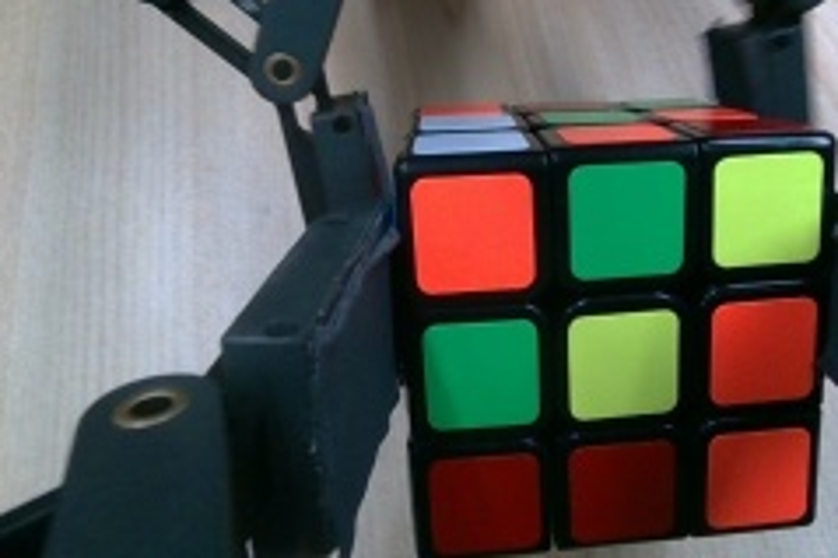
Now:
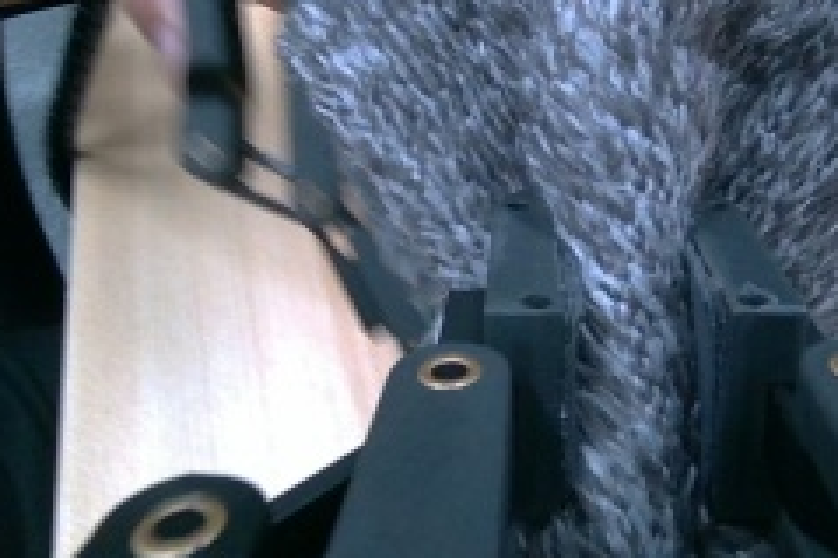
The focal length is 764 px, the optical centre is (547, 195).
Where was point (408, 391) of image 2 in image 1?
on the gripper
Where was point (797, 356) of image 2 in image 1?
on the gripper
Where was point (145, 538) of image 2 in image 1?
on the gripper
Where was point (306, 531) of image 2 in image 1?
on the gripper
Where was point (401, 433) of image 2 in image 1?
on the gripper
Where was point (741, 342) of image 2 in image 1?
on the gripper
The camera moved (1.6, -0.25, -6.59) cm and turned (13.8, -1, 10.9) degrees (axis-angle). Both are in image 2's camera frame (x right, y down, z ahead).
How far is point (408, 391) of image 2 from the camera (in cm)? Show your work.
In image 1: it moves with the camera, so can't triangulate
Depth: about 6.7 cm
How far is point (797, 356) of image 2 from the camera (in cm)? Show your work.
In image 1: it moves with the camera, so can't triangulate
Depth: about 7.5 cm
